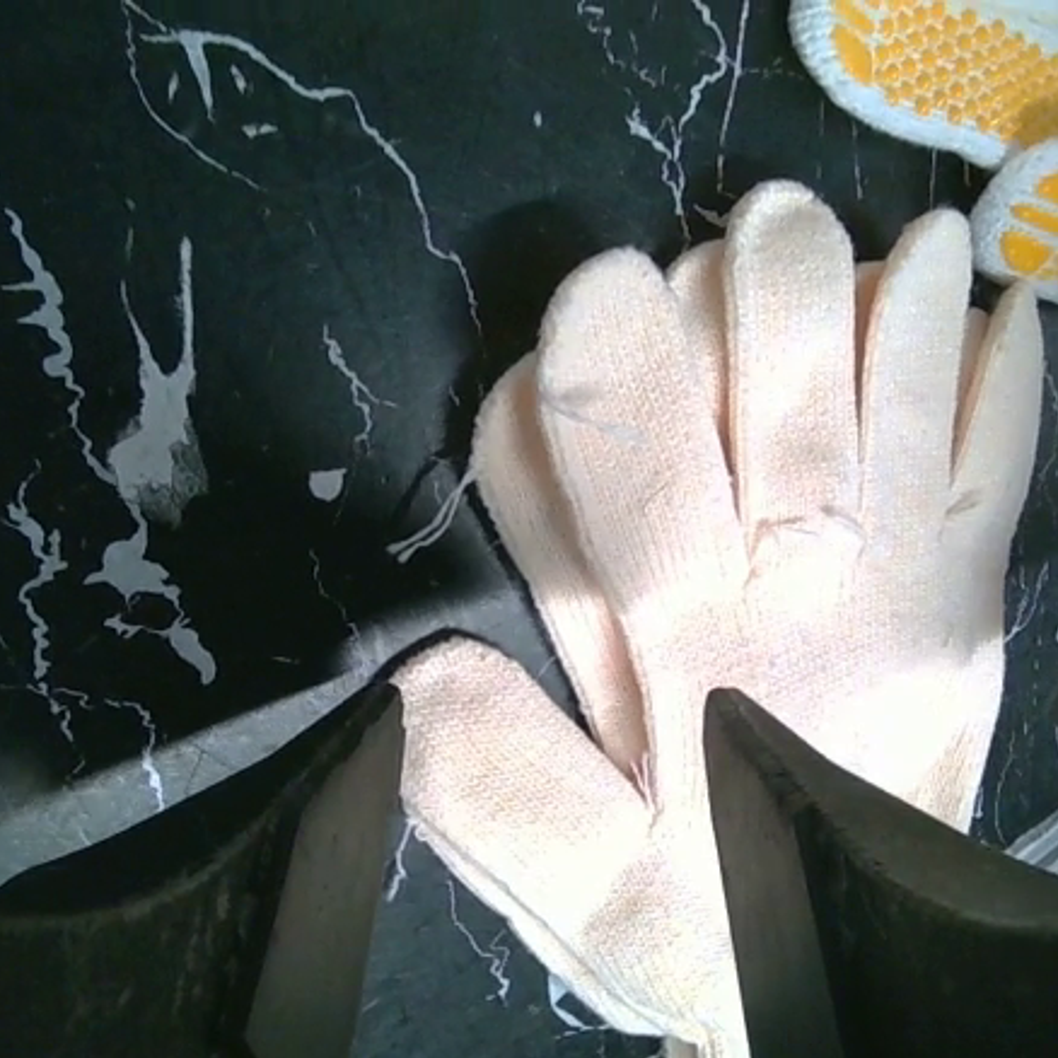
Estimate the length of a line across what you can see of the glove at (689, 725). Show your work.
Real size ≈ 16.1 cm
Endpoints: (595, 1011), (849, 243)
Apparent size = √((849 - 595)² + (1011 - 243)²) = 809 px
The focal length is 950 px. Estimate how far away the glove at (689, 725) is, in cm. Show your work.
Distance from the camera = focal length × real size / apparent size = 950 × 16.1 / 809 = 18.9 cm
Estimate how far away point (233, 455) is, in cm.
13.8
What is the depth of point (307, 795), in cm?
9.7
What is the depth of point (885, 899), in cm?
6.8
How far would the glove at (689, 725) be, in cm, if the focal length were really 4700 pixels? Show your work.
Distance from the camera = focal length × real size / apparent size = 4700 × 16.1 / 809 = 93.5 cm
